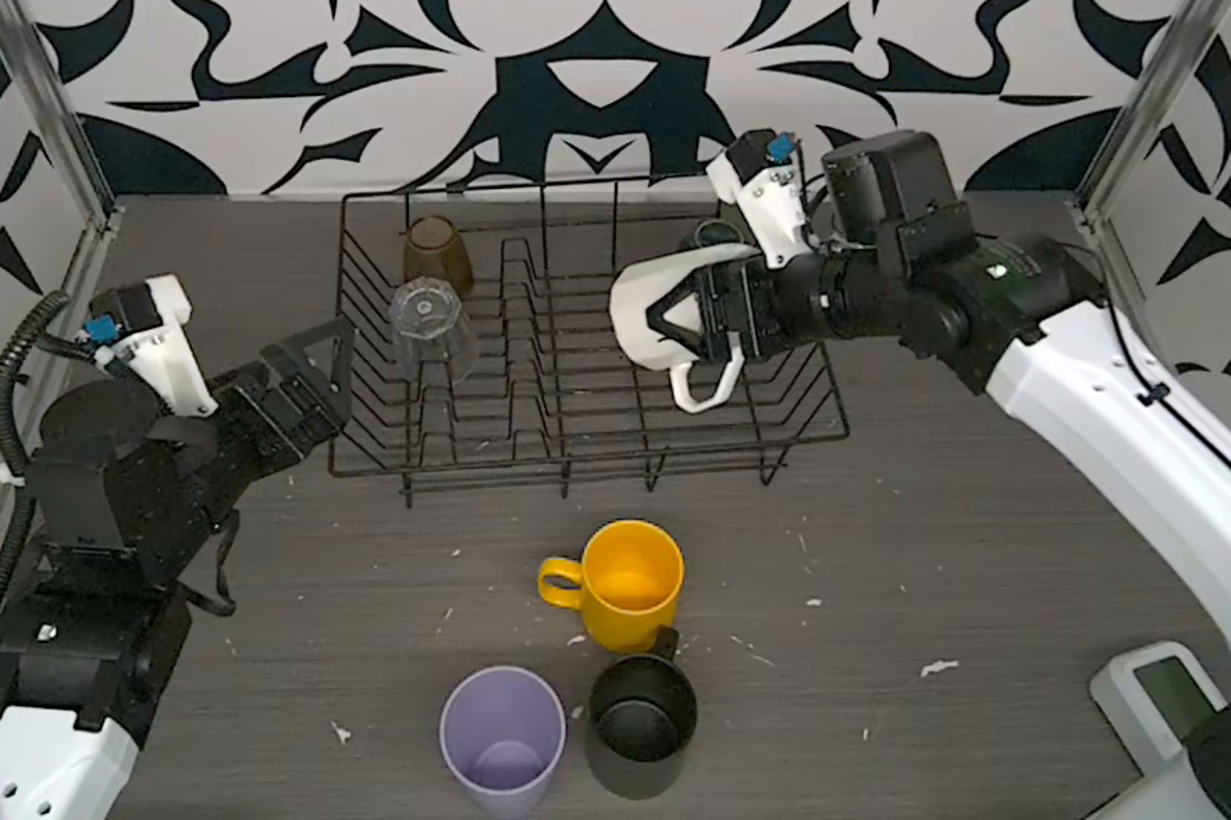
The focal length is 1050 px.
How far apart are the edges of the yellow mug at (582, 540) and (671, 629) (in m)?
0.098
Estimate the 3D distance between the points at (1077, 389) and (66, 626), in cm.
50.7
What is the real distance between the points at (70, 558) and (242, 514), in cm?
12.3
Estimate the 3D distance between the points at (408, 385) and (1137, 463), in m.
0.687
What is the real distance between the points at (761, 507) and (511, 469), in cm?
24.0
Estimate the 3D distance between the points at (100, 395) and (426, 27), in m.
0.663
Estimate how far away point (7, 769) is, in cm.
47.5
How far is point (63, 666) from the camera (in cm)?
50.6
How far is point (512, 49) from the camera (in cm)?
113.1
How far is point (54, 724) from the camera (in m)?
0.487
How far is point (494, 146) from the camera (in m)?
1.221
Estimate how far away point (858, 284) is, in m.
0.641
